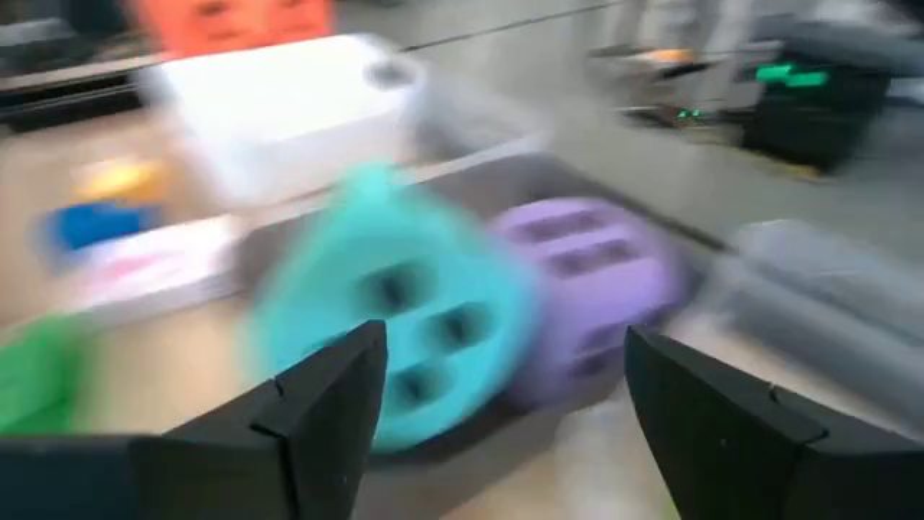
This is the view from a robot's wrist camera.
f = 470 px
**Question:** What's the horizontal offset of the teal die at 396,260 from the tool tip in this view?
**Answer:** left by 0.031 m

**Question:** How far forward must the end effector still travel before its fingertips come level with the teal die at 396,260?
**Answer:** 0.038 m

**Question:** In the wrist camera's image, what's the vertical gap between the teal die at 396,260 and the gripper's pointing direction?
**Answer:** up by 0.006 m

